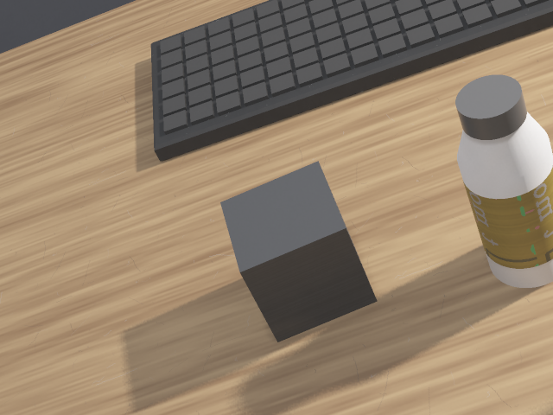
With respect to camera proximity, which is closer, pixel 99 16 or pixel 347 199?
pixel 347 199

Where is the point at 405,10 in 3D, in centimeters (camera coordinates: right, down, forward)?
(8.6, -13.1, 71.9)

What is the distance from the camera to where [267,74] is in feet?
2.383

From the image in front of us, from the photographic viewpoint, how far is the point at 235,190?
674 mm

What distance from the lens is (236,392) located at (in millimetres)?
558

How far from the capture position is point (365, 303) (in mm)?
569

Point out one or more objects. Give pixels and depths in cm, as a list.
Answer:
- bottle (507,180): 49.1 cm

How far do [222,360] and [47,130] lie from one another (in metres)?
0.296

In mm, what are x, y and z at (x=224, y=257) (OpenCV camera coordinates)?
(-31, 29, 634)

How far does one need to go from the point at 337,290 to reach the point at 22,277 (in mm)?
231

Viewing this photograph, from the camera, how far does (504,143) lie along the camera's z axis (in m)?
0.485

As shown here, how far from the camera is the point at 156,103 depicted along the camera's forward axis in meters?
0.747

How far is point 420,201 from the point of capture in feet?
2.005

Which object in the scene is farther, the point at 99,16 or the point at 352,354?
the point at 99,16

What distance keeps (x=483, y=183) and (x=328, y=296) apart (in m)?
0.109

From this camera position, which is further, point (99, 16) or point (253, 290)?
point (99, 16)

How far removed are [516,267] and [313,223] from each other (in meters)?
0.103

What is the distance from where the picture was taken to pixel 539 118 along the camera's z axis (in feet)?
2.055
